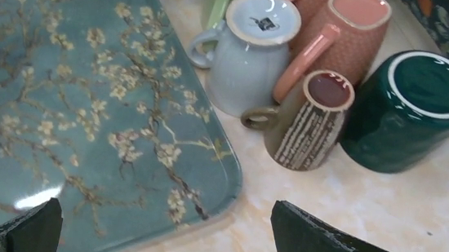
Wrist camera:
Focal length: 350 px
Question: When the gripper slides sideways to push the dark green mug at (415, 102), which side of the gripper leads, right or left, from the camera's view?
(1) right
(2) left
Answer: (1) right

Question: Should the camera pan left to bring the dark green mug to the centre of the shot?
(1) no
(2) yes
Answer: (1) no

